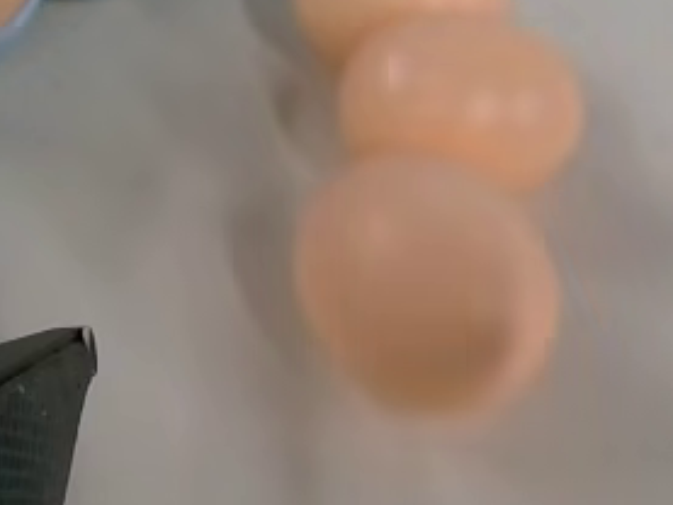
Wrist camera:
- What's the z-distance of the spot at pixel [275, 404] from the camera?
- 6.4 inches
- I want to know how far the spot at pixel [178, 302] is from the camera.
- 6.8 inches
- Estimate how far the spot at pixel [275, 404] lies from the spot at pixel [178, 302] in the physical scene.
- 1.0 inches
- Judging by depth only, is the spot at pixel [545, 98] nearer to the viewer than the spot at pixel [474, 360]? (yes/no)
- no
- 4.8 inches: is the spot at pixel [389, 144] farther than that from the camera? (yes/no)
- yes
- Kindly provide the distance between the spot at pixel [545, 98] and the spot at pixel [389, 144].
- 1.2 inches
- In three-dimensional space, how far apart are the spot at pixel [474, 360] and the spot at pixel [173, 234]?
- 2.6 inches
